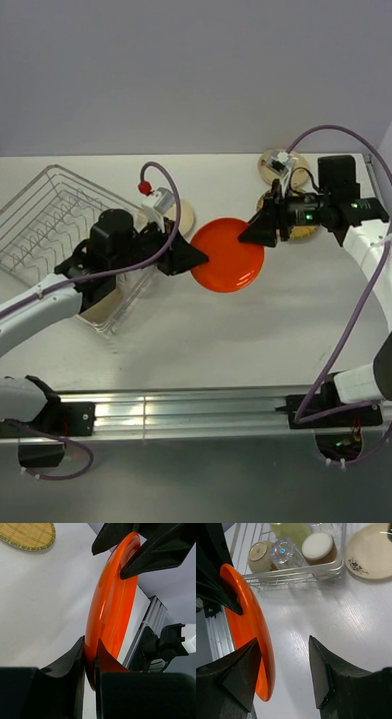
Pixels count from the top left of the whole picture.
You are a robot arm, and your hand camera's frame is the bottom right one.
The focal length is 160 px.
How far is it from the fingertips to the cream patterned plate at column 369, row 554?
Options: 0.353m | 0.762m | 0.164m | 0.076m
0.353m
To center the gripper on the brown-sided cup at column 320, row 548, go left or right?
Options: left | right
right
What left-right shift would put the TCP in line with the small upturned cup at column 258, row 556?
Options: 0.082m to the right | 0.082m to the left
0.082m to the left
